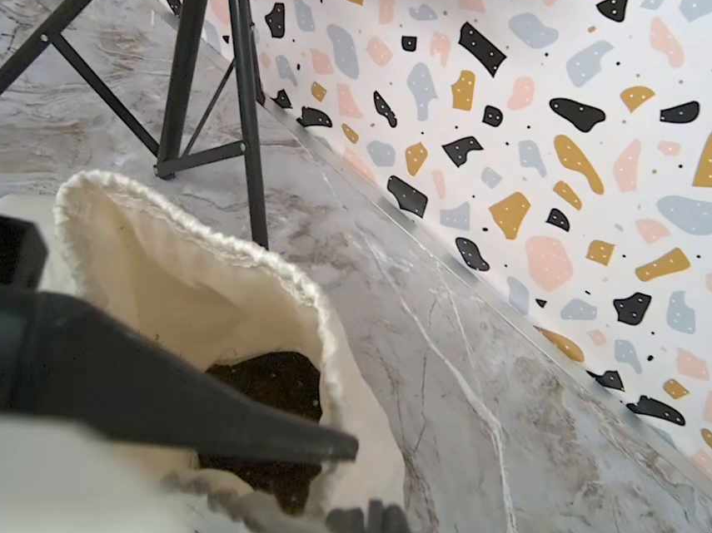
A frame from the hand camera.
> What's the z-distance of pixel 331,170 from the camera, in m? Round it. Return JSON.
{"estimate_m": 0.66}
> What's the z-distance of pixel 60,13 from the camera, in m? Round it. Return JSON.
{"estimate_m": 0.42}
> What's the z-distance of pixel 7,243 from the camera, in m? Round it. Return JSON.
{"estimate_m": 0.11}
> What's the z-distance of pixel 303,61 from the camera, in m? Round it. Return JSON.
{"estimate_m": 0.67}
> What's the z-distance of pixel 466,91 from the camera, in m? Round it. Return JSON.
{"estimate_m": 0.57}
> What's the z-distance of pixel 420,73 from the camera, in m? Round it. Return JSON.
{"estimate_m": 0.59}
